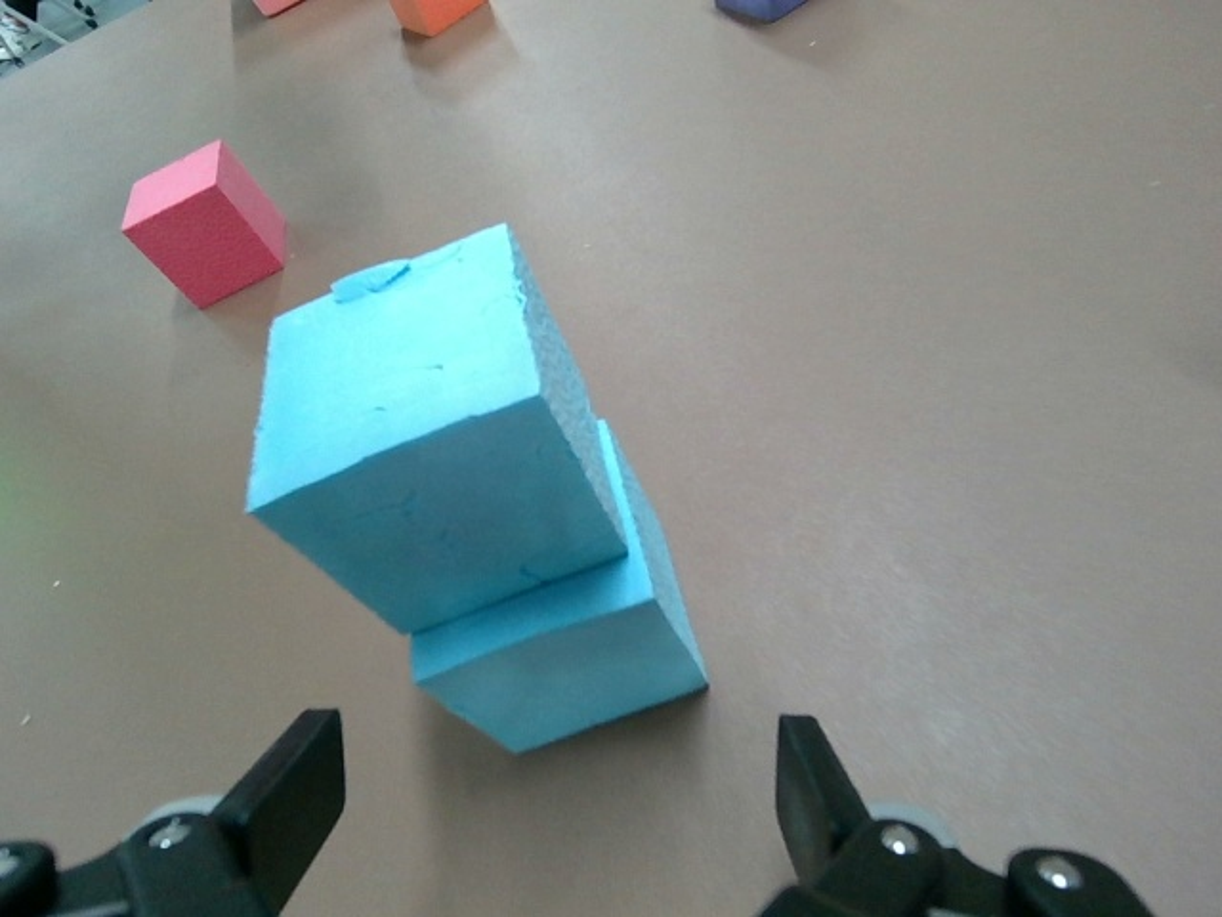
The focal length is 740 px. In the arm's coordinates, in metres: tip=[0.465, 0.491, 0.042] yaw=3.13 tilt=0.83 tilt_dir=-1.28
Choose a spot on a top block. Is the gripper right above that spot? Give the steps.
Top block: at (430, 449)
Where the gripper would land: (638, 791)
Offset right in the image ≈ -0.002 m
Offset up in the image ≈ 0.031 m
Image right, in the arm's axes = (cos(yaw), sin(yaw)) = (cos(3.13), sin(3.13)) = (-1.000, 0.012)
Image up, in the arm's axes = (-sin(yaw), cos(yaw)) = (-0.012, -1.000)
Move = offset right × image right + offset up × image up = -0.002 × (-1.000, 0.012) + 0.031 × (-0.012, -1.000) = (0.002, -0.031) m
Target = tip + move = (0.465, 0.491) + (0.002, -0.031) = (0.467, 0.460) m
Length of the move = √(0.002² + (-0.031)²) = 0.031 m
Lined up (within 0.02 m)? 0.031 ≥ 0.02, so no
